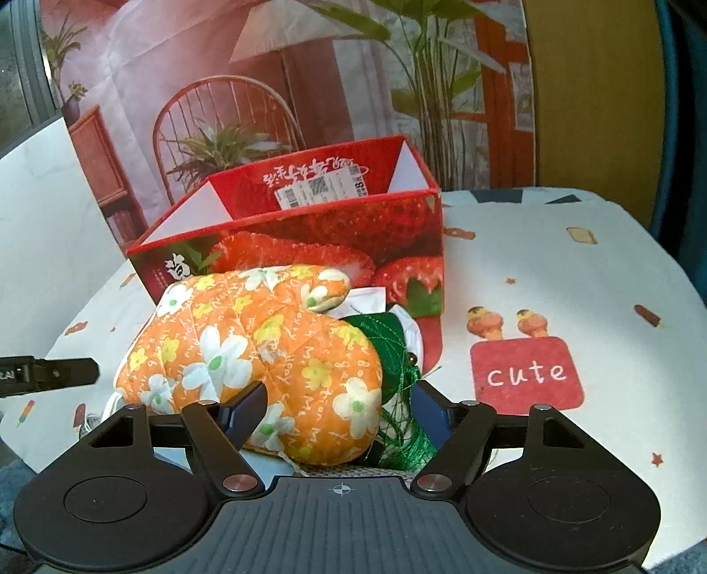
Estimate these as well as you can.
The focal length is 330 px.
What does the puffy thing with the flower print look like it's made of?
It looks like soft printed fabric.

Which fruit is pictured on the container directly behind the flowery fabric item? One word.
Strawberry

Check whether the distance from the camera to point (x=361, y=172) is below 230 mm. Format: JSON
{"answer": false}

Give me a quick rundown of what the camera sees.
A black gripper is in the foreground, facing a white table surface with small printed pictures on it. On the table are an open red box with strawberry pictures, an orange flowered fabric item and some green material. Behind them is a backdrop showing a chair and potted plants.

Find the distance between the box at (x=309, y=239) and the camera. [millimeters] Format: JSON
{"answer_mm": 267}

